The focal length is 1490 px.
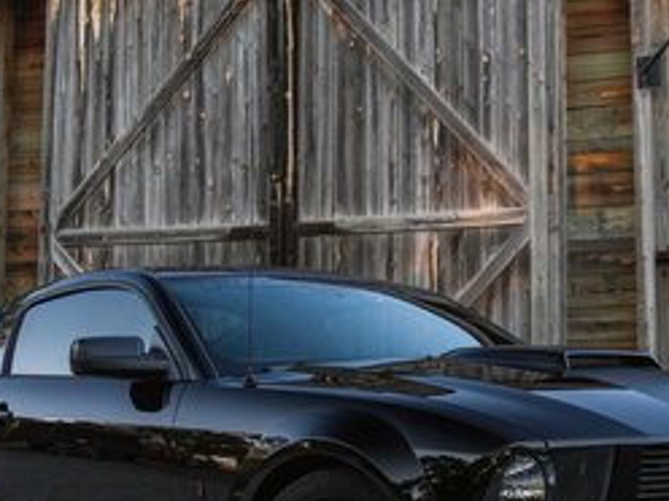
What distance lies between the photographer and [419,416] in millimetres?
4024

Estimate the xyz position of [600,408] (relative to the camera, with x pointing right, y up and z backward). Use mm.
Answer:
(716, -425, -3971)

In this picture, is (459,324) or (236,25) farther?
(236,25)

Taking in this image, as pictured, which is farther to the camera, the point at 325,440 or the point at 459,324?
the point at 459,324

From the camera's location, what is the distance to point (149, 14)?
1309cm

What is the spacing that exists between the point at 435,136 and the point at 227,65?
2.01 meters

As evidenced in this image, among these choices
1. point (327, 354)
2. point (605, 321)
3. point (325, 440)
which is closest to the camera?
point (325, 440)

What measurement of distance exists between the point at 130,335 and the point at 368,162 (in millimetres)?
7091

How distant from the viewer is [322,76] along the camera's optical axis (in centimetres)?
1238

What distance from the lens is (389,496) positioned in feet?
13.0

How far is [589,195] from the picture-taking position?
11.4 meters

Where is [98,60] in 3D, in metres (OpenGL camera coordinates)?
(-2.06, 1.66, -13.20)

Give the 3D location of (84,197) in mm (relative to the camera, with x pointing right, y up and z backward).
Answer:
(-2158, 454, -13084)

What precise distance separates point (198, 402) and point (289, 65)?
801 centimetres

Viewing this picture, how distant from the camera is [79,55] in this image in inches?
522

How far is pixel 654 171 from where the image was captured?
36.1ft

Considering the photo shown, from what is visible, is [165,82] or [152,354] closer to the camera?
[152,354]

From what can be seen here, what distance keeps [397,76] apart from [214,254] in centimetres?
216

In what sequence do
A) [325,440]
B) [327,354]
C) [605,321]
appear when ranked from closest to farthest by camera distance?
[325,440], [327,354], [605,321]

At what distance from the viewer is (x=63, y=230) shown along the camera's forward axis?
13074 millimetres

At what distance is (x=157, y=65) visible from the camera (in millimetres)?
12989

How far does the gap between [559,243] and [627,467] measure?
24.8ft

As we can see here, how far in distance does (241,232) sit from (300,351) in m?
7.48
